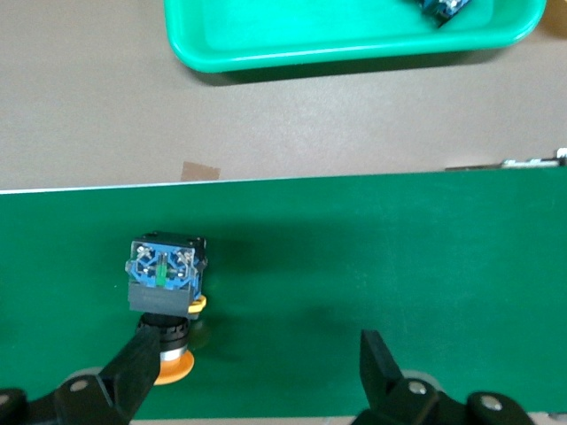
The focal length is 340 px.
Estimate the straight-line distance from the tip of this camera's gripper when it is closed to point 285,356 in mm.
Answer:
52

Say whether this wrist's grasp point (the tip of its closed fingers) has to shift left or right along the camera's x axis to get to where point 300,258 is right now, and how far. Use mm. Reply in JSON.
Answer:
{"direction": "right", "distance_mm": 20}

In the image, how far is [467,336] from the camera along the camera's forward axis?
203mm

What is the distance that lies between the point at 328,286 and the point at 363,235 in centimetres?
3.7

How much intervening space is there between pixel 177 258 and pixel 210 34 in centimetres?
17.7

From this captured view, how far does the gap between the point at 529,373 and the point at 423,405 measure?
0.521 ft

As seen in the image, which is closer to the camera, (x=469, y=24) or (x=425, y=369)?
(x=425, y=369)

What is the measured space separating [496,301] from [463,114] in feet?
0.45

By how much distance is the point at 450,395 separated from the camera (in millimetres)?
207

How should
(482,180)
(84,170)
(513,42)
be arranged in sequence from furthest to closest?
(84,170), (513,42), (482,180)

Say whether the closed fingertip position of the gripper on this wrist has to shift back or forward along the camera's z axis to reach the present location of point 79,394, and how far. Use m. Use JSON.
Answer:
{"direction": "back", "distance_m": 0.063}

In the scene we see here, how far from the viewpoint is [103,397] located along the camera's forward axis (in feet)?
0.33

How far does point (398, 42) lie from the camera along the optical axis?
0.23 metres

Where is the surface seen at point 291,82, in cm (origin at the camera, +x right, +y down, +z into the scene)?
(0.5, -9.9, 25.7)

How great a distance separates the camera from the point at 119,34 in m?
0.26

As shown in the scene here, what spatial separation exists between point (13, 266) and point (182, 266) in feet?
0.39

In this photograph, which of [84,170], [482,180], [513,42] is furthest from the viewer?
[84,170]

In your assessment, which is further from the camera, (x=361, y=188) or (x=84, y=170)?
(x=84, y=170)

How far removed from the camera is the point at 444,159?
0.26 m

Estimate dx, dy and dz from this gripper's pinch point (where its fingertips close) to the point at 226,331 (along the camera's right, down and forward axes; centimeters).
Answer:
(-2.5, 1.1, 4.3)

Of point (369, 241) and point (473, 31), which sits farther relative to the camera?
point (473, 31)

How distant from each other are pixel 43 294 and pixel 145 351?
117 mm

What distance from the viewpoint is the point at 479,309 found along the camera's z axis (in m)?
0.20

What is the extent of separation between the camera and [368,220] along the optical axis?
19.7 cm

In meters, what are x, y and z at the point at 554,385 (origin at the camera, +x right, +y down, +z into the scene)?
(0.162, 0.104, 0.206)

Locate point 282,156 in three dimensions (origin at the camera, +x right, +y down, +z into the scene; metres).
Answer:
(-0.003, -0.044, 0.264)

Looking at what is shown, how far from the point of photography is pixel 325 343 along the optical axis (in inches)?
8.11
